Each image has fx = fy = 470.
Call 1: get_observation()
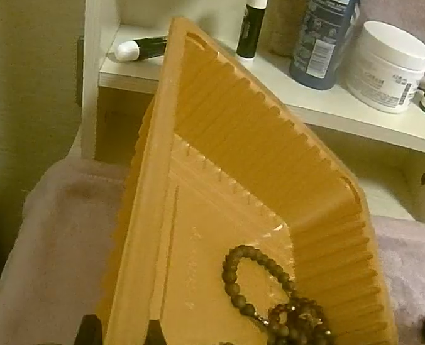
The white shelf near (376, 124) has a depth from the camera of 36 cm.
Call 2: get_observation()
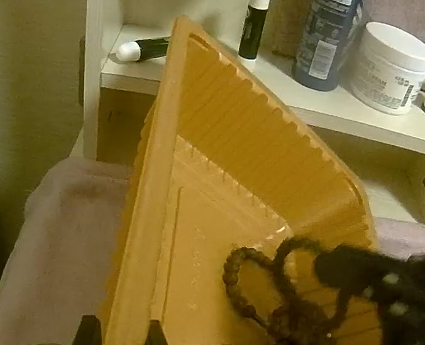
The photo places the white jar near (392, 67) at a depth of 35 cm.
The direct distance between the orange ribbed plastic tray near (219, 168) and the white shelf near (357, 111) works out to 12 cm.
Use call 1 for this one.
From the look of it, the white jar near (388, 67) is 35 cm from the camera.
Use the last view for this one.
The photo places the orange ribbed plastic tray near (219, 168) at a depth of 34 cm.
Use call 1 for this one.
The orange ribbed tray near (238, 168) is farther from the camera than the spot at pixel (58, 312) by 7 cm.
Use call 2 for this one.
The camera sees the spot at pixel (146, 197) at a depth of 16 cm.
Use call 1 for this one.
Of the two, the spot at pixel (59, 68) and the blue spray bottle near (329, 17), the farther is the spot at pixel (59, 68).
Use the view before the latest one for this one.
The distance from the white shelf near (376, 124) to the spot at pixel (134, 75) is 19 cm.
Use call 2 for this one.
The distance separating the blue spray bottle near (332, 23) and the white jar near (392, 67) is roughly 6 cm.
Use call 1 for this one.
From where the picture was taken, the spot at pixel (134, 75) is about 34 cm away.
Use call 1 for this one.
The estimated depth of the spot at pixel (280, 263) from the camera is 35 cm.
